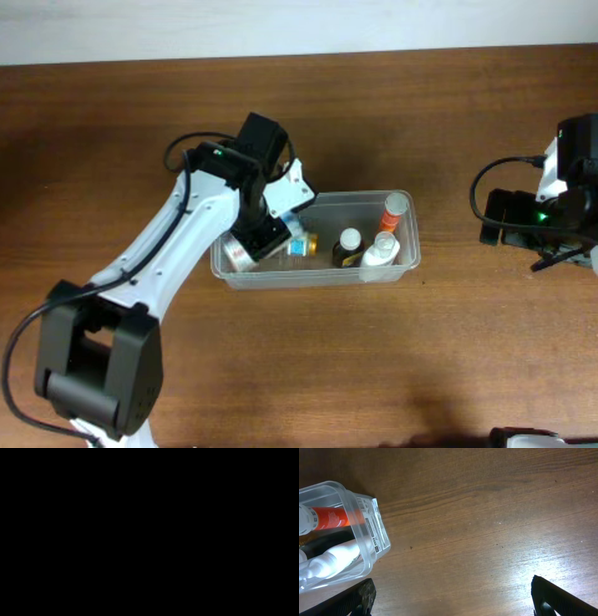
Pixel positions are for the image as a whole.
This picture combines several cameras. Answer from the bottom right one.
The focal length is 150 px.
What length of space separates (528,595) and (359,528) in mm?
205

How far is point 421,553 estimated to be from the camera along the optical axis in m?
0.299

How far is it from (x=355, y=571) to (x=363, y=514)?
8.5 centimetres

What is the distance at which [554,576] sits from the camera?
0.290 m

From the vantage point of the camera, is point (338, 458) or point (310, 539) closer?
point (338, 458)

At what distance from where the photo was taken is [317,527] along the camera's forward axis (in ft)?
0.565

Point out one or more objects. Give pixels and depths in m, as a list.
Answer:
- tub (369,527): 0.233 m

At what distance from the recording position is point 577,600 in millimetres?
63

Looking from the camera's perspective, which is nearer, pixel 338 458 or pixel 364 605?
pixel 364 605

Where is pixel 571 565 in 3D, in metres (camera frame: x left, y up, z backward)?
(-0.236, -0.065, -0.284)

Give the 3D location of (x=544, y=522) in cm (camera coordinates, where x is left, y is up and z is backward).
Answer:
(-17.8, 1.7, -27.5)

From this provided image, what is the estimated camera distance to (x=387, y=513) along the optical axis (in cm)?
29.1

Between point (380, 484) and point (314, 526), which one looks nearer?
point (314, 526)

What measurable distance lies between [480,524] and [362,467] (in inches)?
9.65

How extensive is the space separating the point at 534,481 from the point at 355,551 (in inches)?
12.38

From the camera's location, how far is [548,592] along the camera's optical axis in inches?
2.86

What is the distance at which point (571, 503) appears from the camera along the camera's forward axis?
0.267 m

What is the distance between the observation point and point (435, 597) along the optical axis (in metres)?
0.312
